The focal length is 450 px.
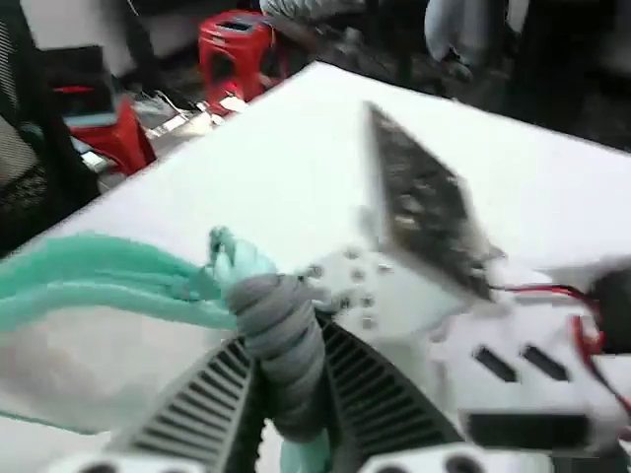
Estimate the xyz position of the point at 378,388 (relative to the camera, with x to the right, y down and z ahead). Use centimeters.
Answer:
(1.6, 3.4, 9.6)

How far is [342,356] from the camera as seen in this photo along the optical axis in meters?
0.108

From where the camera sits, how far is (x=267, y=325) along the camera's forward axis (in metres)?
0.100

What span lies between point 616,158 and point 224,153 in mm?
442

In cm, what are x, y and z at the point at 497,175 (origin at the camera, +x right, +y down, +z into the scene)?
(20.9, -6.0, 48.9)

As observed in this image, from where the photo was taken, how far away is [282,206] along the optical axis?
46.8 cm

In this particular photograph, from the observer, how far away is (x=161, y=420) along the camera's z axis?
3.39 inches

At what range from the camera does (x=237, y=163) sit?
20.13 inches

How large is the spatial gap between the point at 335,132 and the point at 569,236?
277 mm

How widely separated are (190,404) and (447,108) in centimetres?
56.3

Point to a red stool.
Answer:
(234,42)

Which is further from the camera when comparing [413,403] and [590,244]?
[590,244]

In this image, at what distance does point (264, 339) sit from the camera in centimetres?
10.1

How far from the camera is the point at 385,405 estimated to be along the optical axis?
0.091m

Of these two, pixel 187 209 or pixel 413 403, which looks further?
pixel 187 209

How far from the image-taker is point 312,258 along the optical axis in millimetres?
424

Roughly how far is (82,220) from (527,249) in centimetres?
43.7
